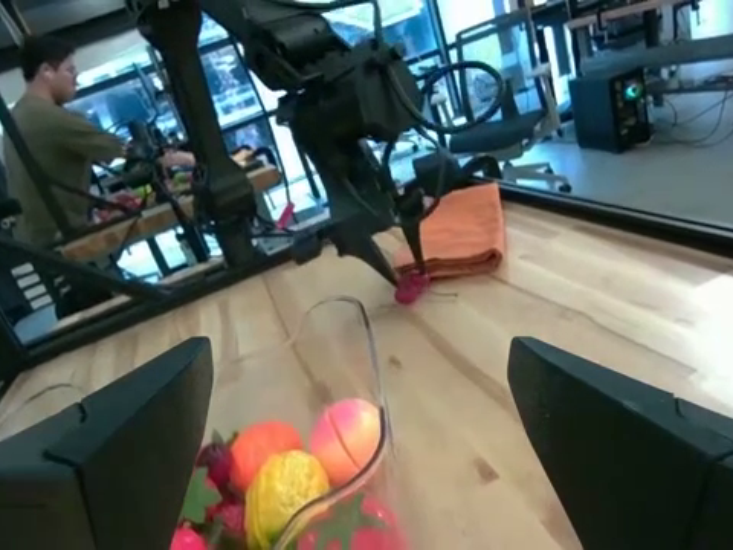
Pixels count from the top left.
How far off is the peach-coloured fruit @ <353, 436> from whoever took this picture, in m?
Roughly 0.296m from the viewpoint.
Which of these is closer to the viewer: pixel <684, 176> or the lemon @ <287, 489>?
It's the lemon @ <287, 489>.
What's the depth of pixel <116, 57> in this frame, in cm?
368.2cm.
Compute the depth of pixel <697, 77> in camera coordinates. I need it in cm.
Maybe 344.0cm.
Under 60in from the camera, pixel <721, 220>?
No
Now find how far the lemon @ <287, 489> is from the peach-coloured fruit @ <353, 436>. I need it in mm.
~50mm
